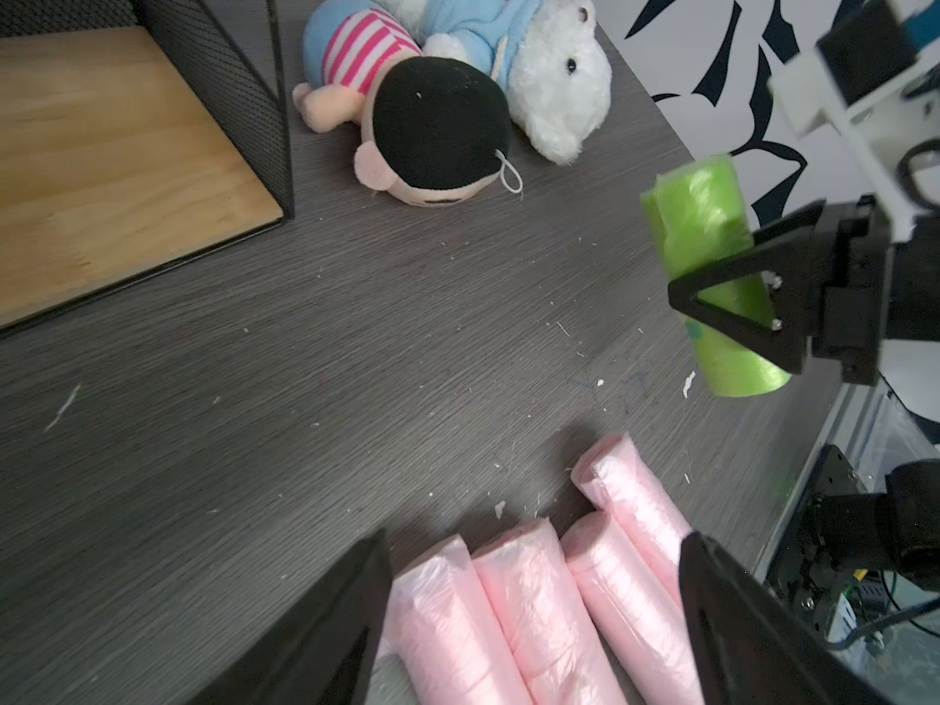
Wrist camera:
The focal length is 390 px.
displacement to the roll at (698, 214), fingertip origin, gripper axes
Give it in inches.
3.7 inches to the right, 1.8 inches up, 6.4 inches forward
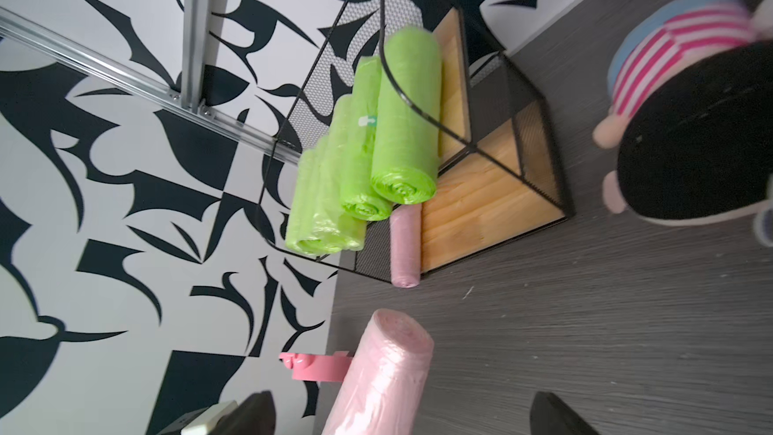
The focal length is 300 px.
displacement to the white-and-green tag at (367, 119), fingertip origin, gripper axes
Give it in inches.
1.5 inches to the left, 2.3 inches up, 8.6 inches forward
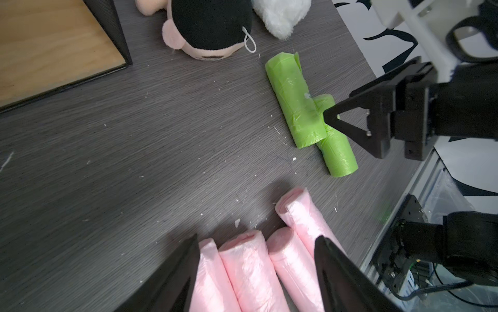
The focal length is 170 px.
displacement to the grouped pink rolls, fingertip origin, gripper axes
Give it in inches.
0.1 inches to the left, 4.2 inches down, 2.0 inches forward
